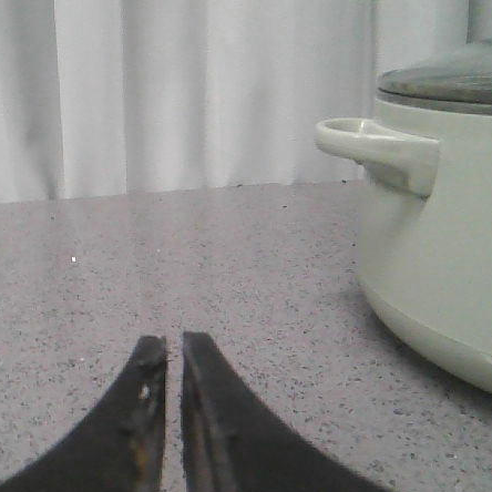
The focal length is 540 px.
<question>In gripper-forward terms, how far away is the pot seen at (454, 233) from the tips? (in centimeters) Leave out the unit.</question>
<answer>12.3</answer>
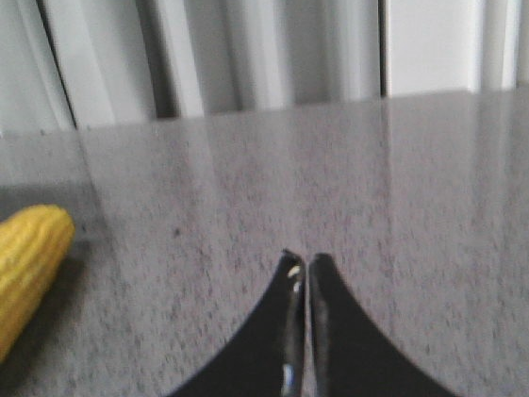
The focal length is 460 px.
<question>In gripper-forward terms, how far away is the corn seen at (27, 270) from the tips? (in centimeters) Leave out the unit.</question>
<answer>12.5</answer>
